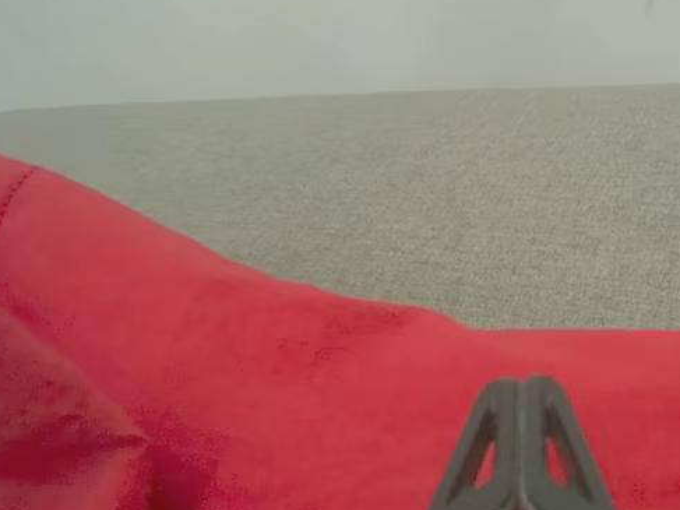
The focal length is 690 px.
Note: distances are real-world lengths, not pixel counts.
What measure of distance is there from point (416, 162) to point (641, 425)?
0.192m

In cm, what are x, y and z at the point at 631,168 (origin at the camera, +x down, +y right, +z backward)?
(-3.5, 10.6, -24.3)

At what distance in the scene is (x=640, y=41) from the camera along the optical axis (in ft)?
1.521

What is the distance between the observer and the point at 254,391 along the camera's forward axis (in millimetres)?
147

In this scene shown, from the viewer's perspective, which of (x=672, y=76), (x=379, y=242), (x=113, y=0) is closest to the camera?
(x=379, y=242)

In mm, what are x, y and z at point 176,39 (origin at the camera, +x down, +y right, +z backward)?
(-175, -127, -664)

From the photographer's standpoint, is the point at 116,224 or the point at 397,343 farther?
the point at 116,224

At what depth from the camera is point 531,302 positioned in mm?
192

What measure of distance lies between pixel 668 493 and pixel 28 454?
0.399 ft

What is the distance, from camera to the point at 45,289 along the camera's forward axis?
0.187 m

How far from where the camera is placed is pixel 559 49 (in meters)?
0.497

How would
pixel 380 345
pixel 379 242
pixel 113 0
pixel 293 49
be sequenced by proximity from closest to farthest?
1. pixel 380 345
2. pixel 379 242
3. pixel 293 49
4. pixel 113 0

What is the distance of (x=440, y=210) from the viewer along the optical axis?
0.832ft

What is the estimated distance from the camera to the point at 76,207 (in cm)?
20.7

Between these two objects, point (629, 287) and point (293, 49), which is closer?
point (629, 287)

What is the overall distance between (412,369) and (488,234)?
96mm

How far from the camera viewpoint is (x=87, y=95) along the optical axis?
2.459 feet

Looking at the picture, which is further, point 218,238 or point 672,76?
point 672,76

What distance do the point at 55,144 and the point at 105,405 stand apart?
0.331 metres

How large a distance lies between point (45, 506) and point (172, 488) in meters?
0.023

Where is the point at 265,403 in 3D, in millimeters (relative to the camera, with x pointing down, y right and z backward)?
(30, -15, -144)

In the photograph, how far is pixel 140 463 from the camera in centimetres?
14.0

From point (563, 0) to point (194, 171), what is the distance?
0.288 m
